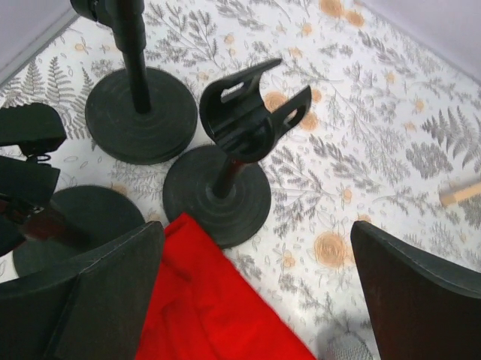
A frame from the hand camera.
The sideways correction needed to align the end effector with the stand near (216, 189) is 4.3 cm left.
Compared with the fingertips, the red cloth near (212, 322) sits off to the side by 4.4 cm left.
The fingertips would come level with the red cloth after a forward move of 0.9 cm.
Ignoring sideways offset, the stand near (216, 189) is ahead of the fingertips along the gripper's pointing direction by 11.3 cm.
